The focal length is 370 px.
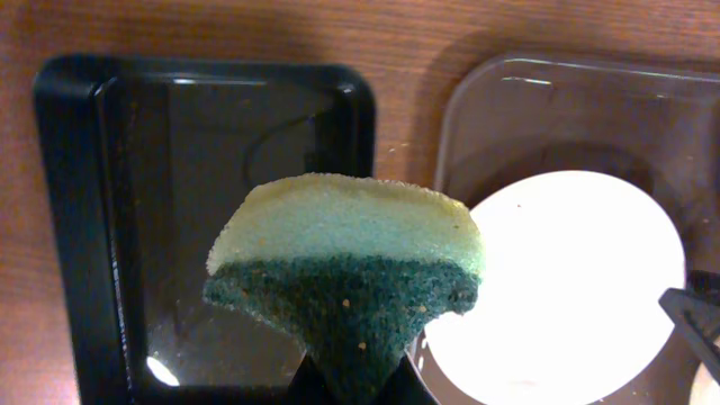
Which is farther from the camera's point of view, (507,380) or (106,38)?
(507,380)

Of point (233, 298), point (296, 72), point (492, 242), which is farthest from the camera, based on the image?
point (492, 242)

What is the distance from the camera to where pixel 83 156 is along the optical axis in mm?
230

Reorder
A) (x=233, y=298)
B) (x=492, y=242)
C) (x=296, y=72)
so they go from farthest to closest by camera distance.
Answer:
(x=492, y=242) → (x=296, y=72) → (x=233, y=298)

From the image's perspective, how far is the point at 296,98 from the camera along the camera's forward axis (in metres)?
0.241

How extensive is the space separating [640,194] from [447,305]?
242 millimetres

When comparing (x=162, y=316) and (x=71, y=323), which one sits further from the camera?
(x=162, y=316)

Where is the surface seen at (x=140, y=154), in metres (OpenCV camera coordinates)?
(-0.150, -0.033, 0.246)

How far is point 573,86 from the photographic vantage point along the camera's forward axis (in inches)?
9.70

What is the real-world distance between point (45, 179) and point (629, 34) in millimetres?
374

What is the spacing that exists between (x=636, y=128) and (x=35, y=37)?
0.404 m

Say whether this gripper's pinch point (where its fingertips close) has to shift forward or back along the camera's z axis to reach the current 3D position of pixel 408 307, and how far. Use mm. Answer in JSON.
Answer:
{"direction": "back", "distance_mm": 23}

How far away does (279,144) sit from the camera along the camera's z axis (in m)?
0.247

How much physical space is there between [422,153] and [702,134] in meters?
0.201

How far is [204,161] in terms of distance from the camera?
24.8cm

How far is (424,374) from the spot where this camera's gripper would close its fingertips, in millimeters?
224

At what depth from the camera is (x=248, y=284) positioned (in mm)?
73

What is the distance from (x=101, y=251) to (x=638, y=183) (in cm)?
38.4

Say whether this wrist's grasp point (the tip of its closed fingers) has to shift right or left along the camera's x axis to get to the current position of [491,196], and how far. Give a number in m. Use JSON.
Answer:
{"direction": "right", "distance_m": 0.089}

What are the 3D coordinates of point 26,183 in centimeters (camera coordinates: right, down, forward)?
(-23.1, -1.3, 24.9)

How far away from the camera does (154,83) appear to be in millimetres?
236

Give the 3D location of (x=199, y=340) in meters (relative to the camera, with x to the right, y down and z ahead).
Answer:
(-0.124, 0.105, 0.278)

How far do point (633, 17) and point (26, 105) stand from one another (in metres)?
0.405

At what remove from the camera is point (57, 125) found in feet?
0.691

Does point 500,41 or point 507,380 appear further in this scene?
point 507,380

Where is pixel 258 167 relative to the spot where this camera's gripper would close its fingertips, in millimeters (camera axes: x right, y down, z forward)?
(-70, -59, 155)

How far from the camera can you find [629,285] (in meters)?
0.277
